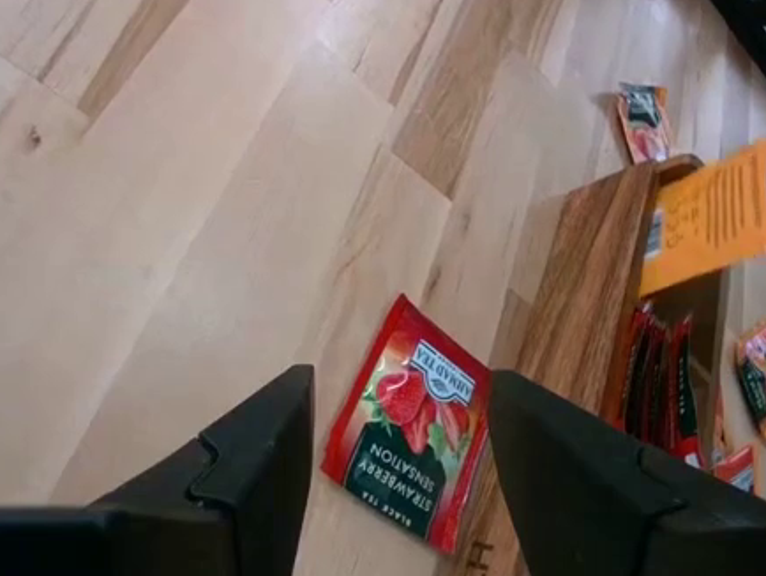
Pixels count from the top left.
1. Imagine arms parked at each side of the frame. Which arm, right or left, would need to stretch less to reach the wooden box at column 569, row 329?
Right
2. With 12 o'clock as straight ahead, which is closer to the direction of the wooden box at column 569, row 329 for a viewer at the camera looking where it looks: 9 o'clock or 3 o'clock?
3 o'clock
